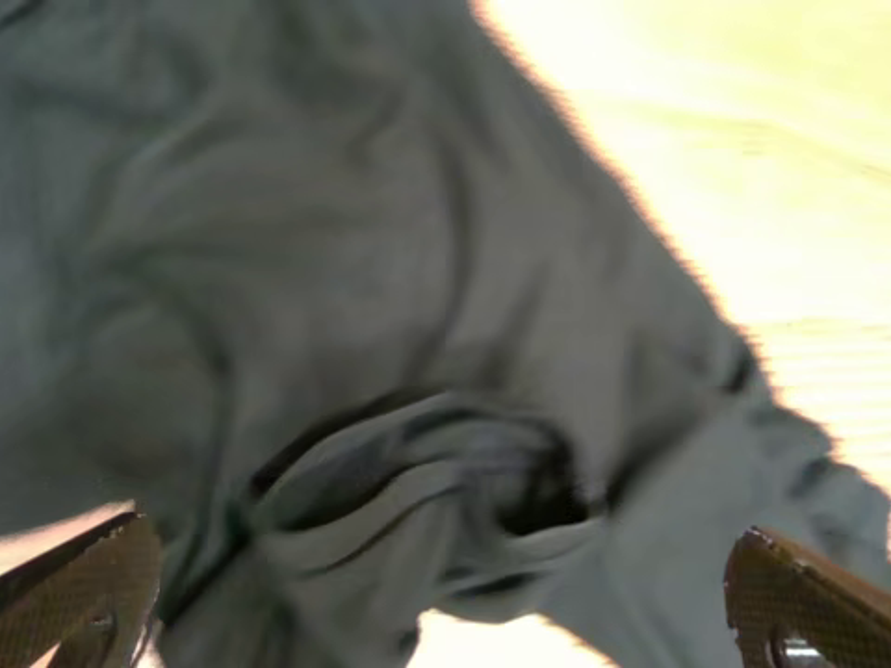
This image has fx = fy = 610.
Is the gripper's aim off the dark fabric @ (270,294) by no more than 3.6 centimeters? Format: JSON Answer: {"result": false}
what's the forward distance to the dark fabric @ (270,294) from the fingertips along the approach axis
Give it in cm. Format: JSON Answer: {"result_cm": 14.5}
